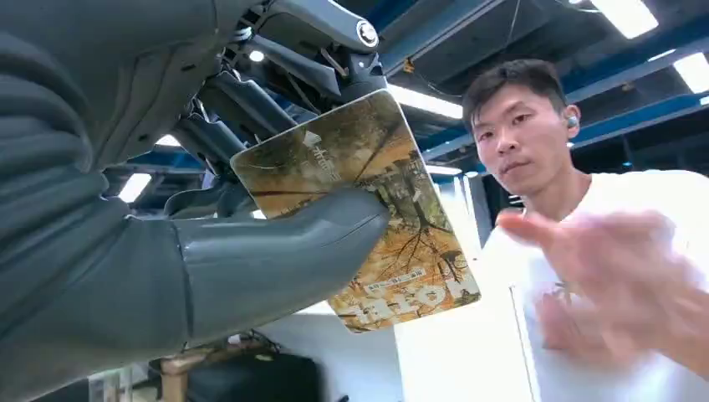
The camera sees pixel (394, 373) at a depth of 526 mm.
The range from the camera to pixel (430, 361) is 307 mm.
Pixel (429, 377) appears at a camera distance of 304 mm.
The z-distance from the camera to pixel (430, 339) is 309 mm.
